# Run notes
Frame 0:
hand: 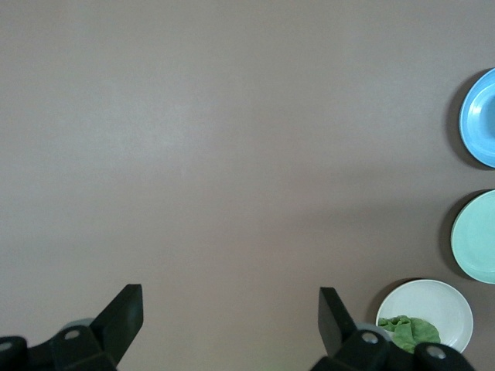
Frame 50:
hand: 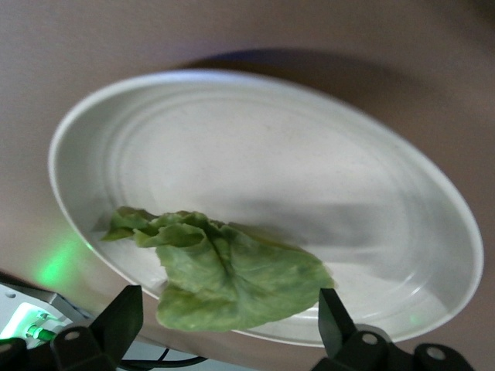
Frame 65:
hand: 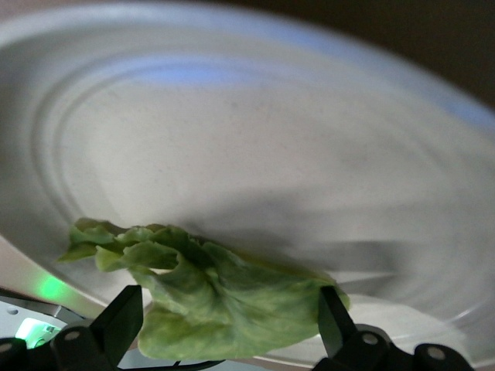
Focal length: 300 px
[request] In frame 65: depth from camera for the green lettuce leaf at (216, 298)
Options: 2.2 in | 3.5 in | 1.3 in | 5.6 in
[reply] 5.6 in
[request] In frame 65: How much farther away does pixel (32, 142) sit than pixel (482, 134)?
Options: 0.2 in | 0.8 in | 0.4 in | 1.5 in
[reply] 1.5 in
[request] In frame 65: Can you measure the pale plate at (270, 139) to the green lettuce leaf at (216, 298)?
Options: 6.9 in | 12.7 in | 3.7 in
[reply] 3.7 in
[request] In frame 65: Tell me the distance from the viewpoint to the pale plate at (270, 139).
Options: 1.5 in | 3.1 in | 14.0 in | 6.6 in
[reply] 3.1 in
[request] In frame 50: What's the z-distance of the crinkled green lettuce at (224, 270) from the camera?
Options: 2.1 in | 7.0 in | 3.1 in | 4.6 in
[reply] 7.0 in
